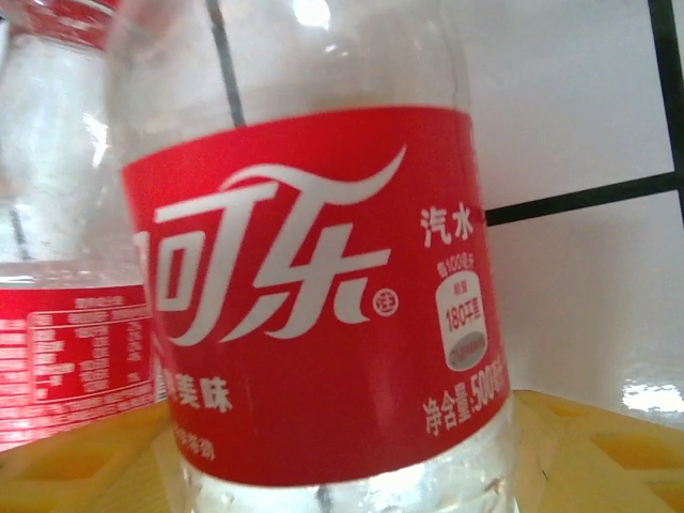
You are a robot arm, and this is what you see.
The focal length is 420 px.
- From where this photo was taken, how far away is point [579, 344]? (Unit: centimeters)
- around 9.7 centimeters
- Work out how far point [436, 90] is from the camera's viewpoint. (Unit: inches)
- around 3.9 inches
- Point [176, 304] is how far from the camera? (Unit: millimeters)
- around 64 millimeters
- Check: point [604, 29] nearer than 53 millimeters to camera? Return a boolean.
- false
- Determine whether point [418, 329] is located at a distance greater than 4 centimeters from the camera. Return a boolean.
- true
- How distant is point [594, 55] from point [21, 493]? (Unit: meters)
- around 0.127 meters
